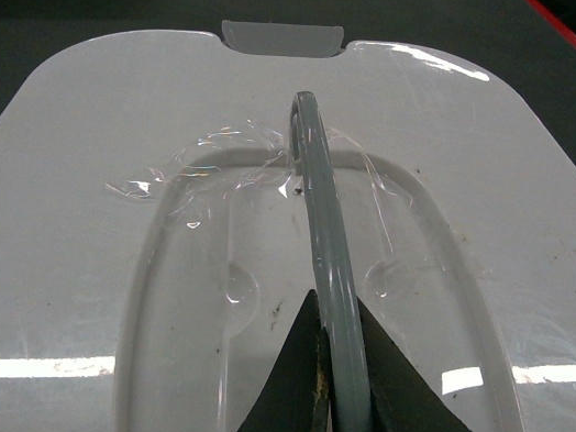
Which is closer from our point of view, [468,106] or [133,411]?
[133,411]

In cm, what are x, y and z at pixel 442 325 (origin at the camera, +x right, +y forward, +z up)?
(4.6, 13.1, -3.3)

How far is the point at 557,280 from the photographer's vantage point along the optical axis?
14.0 centimetres

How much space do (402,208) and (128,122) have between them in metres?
0.11

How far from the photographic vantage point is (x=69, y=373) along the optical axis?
4.24 inches

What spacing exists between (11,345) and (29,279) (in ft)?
0.06

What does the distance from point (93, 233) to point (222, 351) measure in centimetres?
6.0

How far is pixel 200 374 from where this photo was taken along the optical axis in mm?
112

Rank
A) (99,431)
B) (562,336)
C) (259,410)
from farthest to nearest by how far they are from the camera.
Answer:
1. (562,336)
2. (99,431)
3. (259,410)

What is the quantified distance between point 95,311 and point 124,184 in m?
0.06

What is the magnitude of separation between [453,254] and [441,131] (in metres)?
0.07

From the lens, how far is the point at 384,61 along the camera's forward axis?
0.22m

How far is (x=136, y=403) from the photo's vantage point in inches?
4.11

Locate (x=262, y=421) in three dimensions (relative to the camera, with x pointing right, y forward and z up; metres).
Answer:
(-0.004, 0.062, -0.029)

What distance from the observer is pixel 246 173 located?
0.16 meters

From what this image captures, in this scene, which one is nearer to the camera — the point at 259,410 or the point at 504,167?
the point at 259,410

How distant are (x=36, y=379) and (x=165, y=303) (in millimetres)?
36

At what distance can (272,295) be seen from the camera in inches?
4.95

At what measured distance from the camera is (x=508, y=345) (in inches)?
4.63

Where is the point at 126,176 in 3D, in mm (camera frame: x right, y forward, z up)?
(-60, 166, 15)

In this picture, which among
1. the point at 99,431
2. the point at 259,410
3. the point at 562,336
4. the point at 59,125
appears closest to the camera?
the point at 259,410

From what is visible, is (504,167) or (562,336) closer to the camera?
(562,336)

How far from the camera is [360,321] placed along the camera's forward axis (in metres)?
0.08
